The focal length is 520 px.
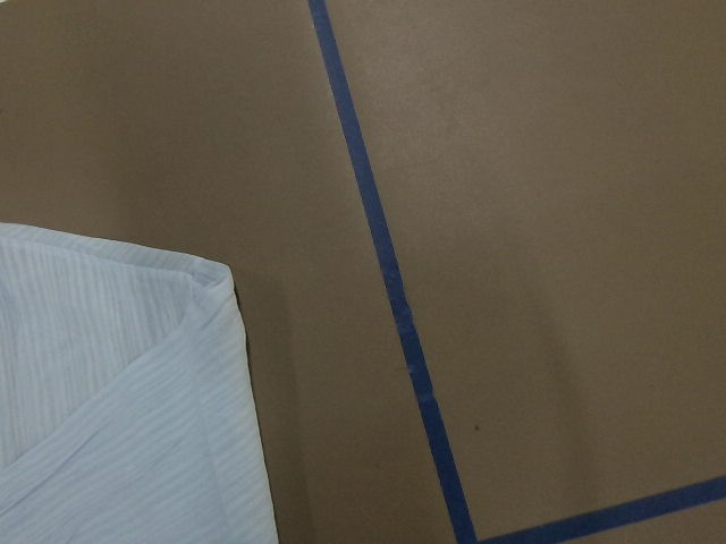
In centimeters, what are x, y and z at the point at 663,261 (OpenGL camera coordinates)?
(15.7, 0.5, -27.6)

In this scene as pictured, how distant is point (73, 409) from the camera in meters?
0.29

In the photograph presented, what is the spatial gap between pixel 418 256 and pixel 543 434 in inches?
4.43

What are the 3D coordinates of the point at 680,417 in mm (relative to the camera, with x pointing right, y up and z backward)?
(157, -74, -261)

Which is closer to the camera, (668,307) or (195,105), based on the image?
(668,307)

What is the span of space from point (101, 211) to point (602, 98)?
0.30 meters

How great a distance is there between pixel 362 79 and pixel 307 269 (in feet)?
0.39

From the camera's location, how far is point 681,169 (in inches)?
11.19

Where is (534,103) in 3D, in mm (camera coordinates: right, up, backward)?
(98, 95, -300)

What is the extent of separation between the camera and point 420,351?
0.28m

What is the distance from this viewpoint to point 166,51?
333mm

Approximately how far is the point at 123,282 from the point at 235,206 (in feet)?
0.26

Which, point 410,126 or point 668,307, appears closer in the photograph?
point 668,307

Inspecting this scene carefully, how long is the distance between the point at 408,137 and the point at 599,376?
16.6 cm

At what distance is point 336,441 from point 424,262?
10.7 centimetres

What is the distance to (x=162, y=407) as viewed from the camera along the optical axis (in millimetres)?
288

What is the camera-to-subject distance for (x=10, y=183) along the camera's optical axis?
327 mm

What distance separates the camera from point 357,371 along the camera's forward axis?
0.28 m

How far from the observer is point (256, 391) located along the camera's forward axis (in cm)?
28.7

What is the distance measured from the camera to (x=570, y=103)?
0.978ft

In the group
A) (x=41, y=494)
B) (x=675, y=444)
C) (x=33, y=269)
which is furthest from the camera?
(x=33, y=269)

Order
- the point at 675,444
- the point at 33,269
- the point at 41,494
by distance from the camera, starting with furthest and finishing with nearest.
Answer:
the point at 33,269
the point at 41,494
the point at 675,444
